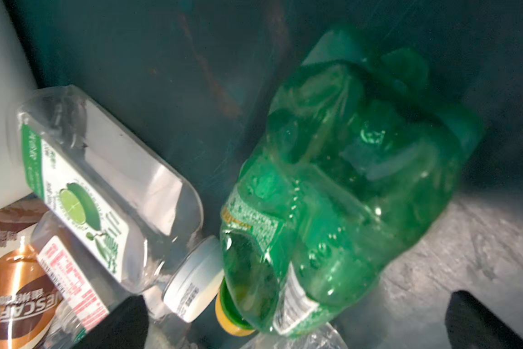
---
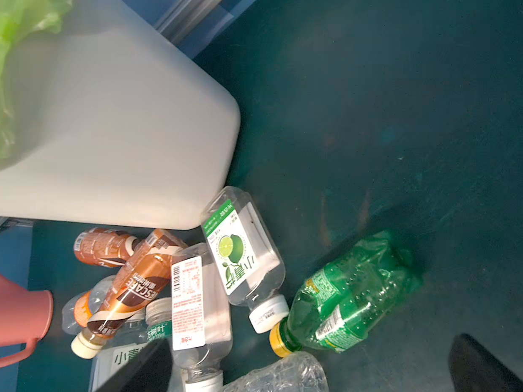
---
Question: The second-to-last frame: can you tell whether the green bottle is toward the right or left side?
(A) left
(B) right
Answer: B

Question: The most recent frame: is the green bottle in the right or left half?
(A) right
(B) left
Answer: A

